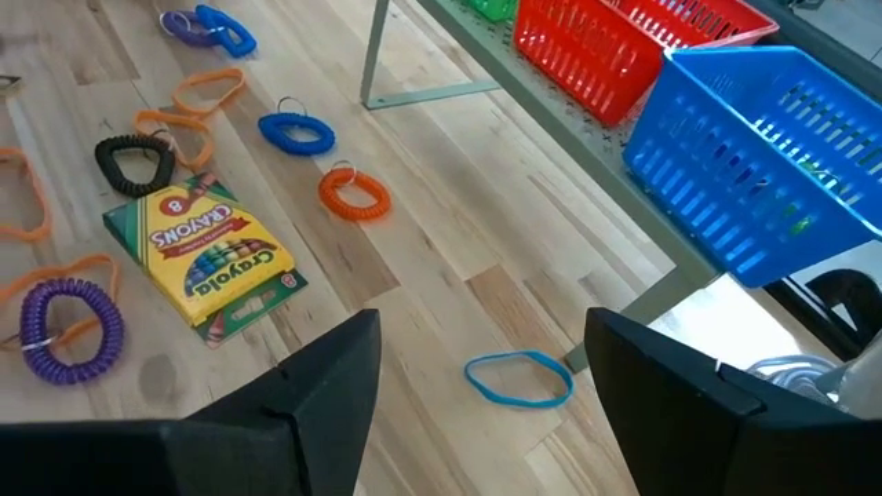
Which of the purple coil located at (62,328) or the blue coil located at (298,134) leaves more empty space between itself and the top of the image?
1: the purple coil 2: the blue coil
1: the purple coil
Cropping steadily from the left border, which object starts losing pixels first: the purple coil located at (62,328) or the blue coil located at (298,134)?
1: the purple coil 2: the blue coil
1: the purple coil
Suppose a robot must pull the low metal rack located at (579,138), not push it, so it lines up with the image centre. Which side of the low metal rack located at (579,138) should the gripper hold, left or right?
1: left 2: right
1: left
